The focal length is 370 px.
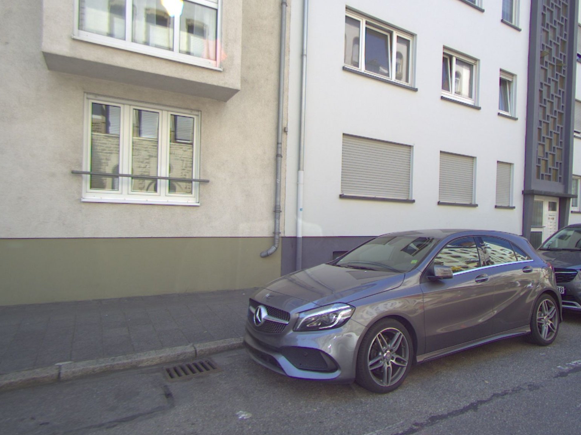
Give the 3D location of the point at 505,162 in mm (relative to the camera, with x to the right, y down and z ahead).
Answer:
(7050, -1745, 11850)

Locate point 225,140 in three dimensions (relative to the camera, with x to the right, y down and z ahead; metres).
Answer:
(-1.22, -1.41, 7.18)

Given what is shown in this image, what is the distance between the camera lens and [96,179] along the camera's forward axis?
6397mm

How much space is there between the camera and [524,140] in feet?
39.5

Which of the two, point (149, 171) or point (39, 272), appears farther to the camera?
point (149, 171)

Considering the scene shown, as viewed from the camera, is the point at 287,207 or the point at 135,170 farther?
the point at 287,207

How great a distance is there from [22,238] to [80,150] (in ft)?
5.09

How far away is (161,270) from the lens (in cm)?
676

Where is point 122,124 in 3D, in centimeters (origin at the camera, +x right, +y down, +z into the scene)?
(-282, -151, 648)

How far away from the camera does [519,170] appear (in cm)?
1214

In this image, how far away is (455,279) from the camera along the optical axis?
3791mm

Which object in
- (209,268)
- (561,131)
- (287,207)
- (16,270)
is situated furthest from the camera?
(561,131)

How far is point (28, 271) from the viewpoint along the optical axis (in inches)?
233

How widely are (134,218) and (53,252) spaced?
49.2 inches

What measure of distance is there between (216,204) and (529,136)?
1080cm

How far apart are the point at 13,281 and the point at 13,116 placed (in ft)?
7.78

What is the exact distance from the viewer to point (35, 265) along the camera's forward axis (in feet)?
19.4

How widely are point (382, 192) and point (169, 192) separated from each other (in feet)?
16.6

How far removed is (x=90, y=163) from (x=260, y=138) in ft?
9.87

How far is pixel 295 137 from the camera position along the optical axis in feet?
25.7

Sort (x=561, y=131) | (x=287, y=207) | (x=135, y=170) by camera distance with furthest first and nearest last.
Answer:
1. (x=561, y=131)
2. (x=287, y=207)
3. (x=135, y=170)

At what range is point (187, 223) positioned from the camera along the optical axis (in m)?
6.92
